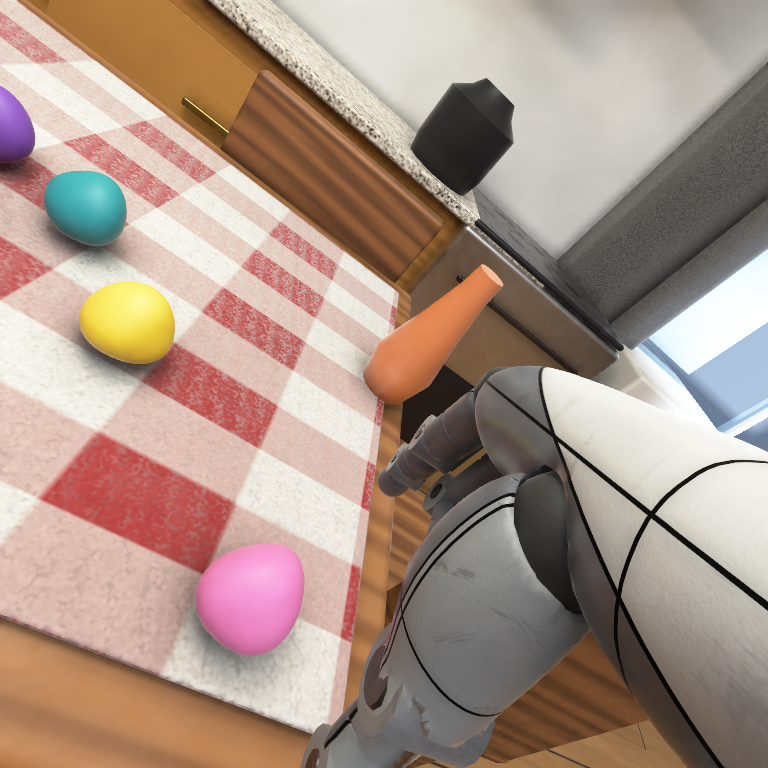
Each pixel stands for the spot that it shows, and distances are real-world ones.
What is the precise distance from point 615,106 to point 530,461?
175.4 centimetres

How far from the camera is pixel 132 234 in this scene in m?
0.525

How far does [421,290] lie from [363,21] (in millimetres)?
809

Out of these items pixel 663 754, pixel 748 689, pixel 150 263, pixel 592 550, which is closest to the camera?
pixel 748 689

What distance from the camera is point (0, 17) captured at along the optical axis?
63.8 cm

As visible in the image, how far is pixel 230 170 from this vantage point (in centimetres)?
78.6

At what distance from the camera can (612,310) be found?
5.521ft

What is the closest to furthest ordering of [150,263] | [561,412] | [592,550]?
1. [592,550]
2. [561,412]
3. [150,263]

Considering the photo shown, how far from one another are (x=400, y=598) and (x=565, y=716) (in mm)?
704

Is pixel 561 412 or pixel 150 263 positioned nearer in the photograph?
pixel 561 412

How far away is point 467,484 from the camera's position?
166 mm

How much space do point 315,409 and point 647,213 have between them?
1431 mm

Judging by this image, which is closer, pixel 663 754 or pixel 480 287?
pixel 480 287

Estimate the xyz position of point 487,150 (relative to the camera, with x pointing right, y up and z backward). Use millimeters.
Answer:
(263, 592, -1200)

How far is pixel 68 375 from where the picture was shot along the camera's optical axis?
37.0cm

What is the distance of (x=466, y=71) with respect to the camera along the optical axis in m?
1.435

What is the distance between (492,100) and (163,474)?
1188 millimetres

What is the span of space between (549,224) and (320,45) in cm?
93.5

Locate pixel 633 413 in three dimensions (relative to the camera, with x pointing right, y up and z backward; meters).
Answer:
(0.044, -0.005, -0.083)

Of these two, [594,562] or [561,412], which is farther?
[561,412]

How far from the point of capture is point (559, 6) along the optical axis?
1330mm

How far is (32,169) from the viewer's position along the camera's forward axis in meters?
0.491

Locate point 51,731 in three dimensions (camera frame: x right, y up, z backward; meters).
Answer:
(-0.174, -0.181, -0.247)
